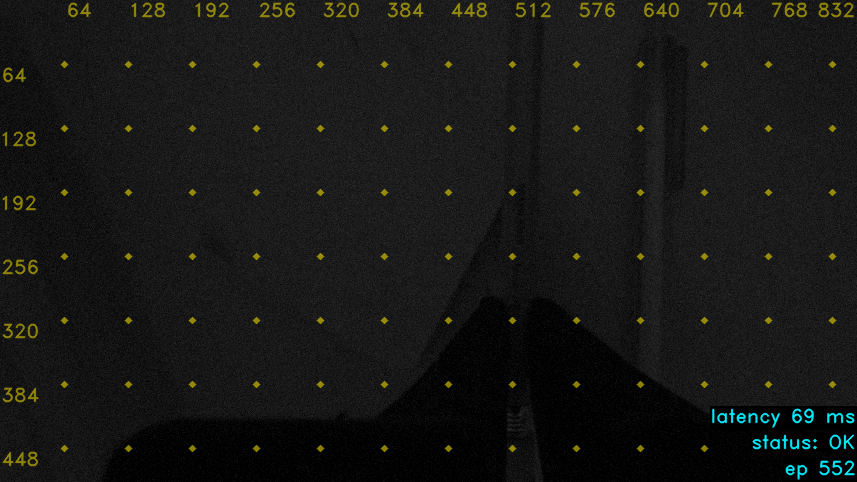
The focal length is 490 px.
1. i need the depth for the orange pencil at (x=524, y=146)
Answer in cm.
9.6 centimeters
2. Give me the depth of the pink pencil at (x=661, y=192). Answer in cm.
13.7 centimeters
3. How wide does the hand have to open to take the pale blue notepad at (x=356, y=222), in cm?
7.8 centimeters
